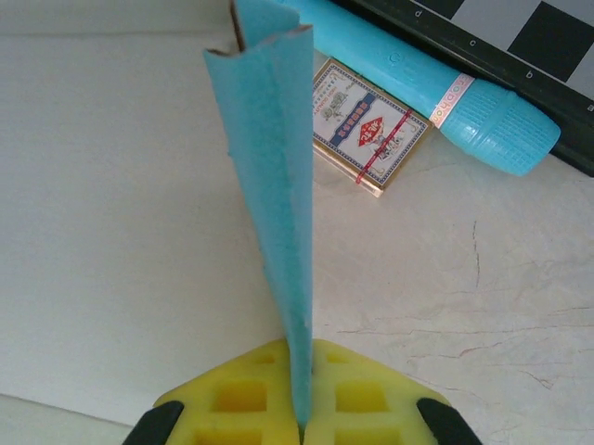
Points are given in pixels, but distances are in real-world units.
Let me check the distance from point [257, 323] to point [583, 314]. A rough figure will do.
Answer:
approximately 0.22 metres
Estimate the distance between the camera and point [48, 373]. A rough figure will do.
Answer:
approximately 0.27 metres
Point [548, 420] from point [48, 373], distance? A rough figure will do.
Answer:
approximately 0.35 metres
What's the 3D distance point [96, 350] to point [217, 171]? A rough figure will do.
Answer:
approximately 0.16 metres
What's the distance from my viewpoint to point [217, 171]? A rough figure will do.
Answer:
approximately 0.28 metres
How far does point [586, 167] lie from the point of view of this shot? A rough figure will do.
Answer:
approximately 0.24 metres
Point [96, 350] — depth? A rough figure will do.
Answer:
approximately 0.27 metres
